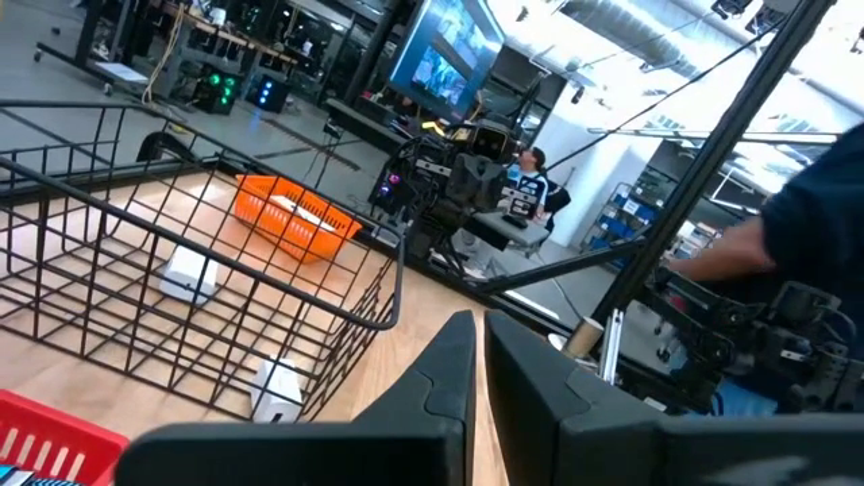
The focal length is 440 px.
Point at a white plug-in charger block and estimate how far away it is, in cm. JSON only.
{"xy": [184, 269], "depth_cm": 37.8}
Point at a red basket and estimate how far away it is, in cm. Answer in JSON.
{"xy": [56, 444], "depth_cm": 18.5}
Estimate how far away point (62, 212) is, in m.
0.376
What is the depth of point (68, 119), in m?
2.676
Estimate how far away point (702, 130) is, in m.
4.581
